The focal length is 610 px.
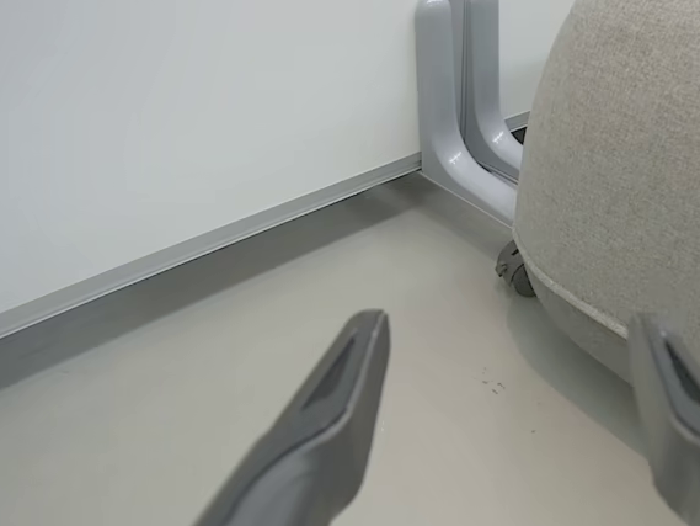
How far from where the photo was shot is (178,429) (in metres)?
0.49

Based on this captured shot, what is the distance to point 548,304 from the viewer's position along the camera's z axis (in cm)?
44.3

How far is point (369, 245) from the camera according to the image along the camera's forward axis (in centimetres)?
65.1

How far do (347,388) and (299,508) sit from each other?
18 millimetres

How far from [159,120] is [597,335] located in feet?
1.17

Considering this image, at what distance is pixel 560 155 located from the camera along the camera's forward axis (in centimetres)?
36.9

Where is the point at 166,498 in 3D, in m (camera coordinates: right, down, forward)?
(-0.124, 0.163, 0.446)

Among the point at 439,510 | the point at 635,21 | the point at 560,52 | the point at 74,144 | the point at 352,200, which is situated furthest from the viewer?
the point at 352,200

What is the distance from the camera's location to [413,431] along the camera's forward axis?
463 mm

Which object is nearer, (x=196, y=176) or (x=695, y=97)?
(x=695, y=97)

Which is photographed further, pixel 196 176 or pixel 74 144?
pixel 196 176

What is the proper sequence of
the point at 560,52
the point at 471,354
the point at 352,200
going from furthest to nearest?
1. the point at 352,200
2. the point at 471,354
3. the point at 560,52

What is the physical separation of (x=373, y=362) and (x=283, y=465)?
25 mm

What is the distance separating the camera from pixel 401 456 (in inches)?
17.59

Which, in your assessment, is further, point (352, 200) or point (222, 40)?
point (352, 200)

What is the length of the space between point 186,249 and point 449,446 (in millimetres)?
277

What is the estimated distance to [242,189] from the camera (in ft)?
1.83

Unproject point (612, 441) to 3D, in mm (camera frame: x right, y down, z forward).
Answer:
(201, 139, 432)

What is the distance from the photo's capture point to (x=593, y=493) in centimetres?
40.1

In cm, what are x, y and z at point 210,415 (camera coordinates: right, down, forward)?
(-10.5, 11.9, 49.9)

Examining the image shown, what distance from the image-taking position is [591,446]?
1.414ft

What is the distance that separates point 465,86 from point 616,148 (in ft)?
1.12

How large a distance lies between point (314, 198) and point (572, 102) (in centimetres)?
30.4
